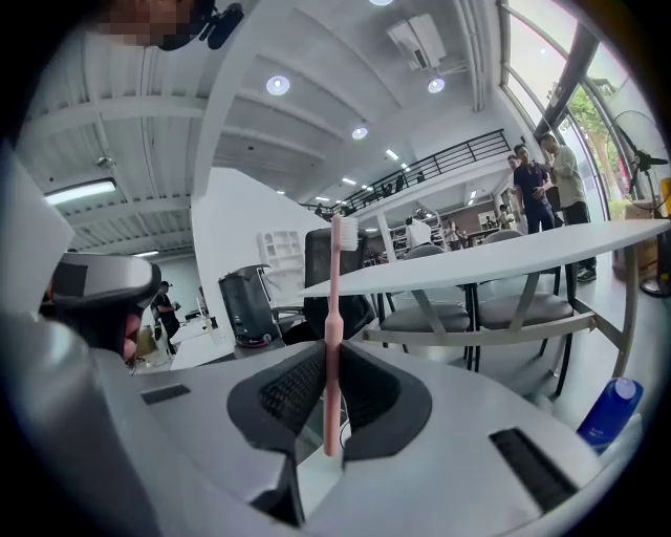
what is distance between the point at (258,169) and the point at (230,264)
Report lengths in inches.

196.0 in.

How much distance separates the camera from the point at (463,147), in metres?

3.289 m.

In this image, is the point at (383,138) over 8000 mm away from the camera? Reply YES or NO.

NO.

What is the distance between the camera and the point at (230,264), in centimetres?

237.4 cm.

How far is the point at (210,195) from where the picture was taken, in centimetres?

220.2 cm.

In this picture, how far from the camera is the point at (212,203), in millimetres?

2207 mm.

